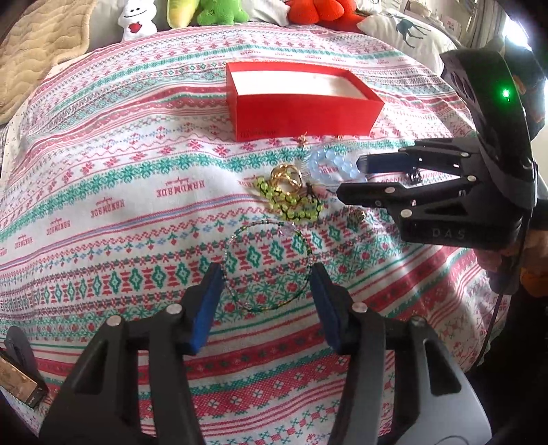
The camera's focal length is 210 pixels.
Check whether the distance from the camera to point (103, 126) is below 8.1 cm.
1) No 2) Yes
1) No
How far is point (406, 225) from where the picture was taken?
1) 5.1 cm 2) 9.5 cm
2) 9.5 cm
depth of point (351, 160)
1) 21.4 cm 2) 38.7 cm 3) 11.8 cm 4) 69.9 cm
1) 21.4 cm
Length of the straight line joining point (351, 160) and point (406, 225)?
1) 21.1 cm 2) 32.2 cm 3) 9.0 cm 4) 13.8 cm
4) 13.8 cm
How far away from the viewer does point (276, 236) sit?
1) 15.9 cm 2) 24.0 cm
1) 15.9 cm
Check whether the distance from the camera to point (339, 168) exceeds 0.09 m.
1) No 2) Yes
2) Yes
